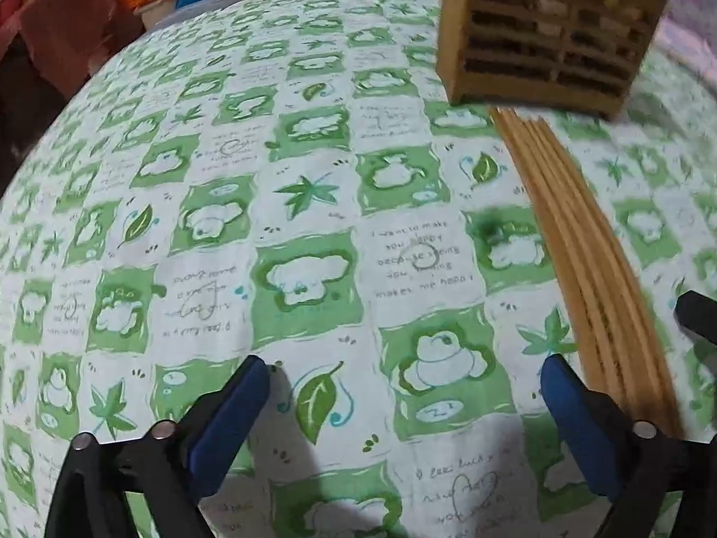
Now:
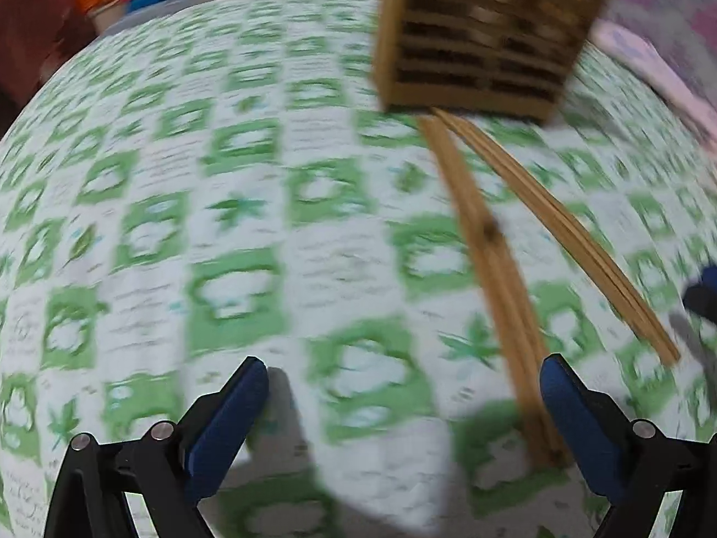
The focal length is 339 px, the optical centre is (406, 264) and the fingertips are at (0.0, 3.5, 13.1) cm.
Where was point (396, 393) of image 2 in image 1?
[473, 387]
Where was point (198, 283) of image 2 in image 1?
[266, 267]
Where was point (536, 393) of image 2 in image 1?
[611, 392]
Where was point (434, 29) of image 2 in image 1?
[502, 19]
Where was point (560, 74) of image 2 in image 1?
[626, 69]
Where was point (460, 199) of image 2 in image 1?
[535, 191]
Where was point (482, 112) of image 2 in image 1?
[551, 105]
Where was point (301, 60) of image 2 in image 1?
[364, 50]
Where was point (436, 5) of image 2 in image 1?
out of view
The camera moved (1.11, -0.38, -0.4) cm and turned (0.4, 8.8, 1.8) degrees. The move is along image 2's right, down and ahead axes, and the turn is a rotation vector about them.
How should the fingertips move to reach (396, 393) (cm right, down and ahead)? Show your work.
Same point in image 1: (473, 387)
Lens distortion: too large to triangulate
Depth ≈ 12.0 cm
Right of the camera ≈ -0.4 cm
Down from the camera ≈ 4.8 cm
From the fingertips = (right, down, depth) - fingertips = (-0.4, 4.8, 12.0) - (0.0, 3.5, 13.1) = (-0.4, 1.3, -1.1) cm
Between the fingers? yes
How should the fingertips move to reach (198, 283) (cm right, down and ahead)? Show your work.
Same point in image 1: (266, 267)
Lens distortion: too large to triangulate
Depth ≈ 12.6 cm
Right of the camera ≈ -8.9 cm
Down from the camera ≈ 0.8 cm
From the fingertips = (right, down, depth) - fingertips = (-8.9, 0.8, 12.6) - (0.0, 3.5, 13.1) = (-8.9, -2.7, -0.5) cm
Between the fingers? no
